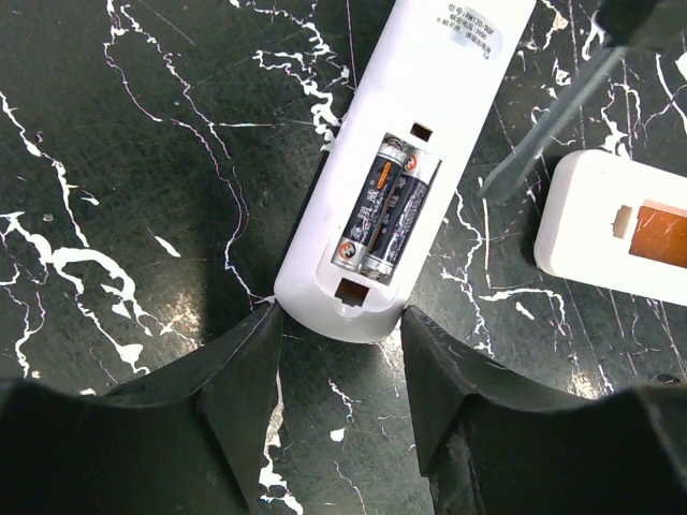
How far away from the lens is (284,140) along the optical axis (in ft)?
0.478

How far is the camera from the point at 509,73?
158 millimetres

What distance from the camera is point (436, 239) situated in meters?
0.161

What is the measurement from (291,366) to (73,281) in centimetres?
8.0

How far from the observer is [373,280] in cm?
13.9

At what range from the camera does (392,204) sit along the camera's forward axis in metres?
0.136

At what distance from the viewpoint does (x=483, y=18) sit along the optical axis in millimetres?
131

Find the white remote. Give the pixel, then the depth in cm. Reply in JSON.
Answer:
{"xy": [424, 97], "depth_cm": 13.3}

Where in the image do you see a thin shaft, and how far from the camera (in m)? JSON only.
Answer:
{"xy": [542, 133], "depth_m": 0.163}

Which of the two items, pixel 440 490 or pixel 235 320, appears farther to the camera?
pixel 235 320

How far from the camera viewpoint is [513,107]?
16.0cm

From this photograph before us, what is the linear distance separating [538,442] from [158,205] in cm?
13.2

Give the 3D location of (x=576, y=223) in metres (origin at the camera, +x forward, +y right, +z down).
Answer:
(0.152, 0.085, -0.014)

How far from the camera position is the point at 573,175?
0.496 feet

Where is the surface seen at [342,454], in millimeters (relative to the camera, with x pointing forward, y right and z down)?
(165, -1, 76)

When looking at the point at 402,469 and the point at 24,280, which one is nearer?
the point at 24,280

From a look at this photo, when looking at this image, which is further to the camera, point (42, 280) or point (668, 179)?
point (668, 179)

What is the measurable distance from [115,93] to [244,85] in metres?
0.041

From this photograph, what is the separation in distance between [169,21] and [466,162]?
0.108m
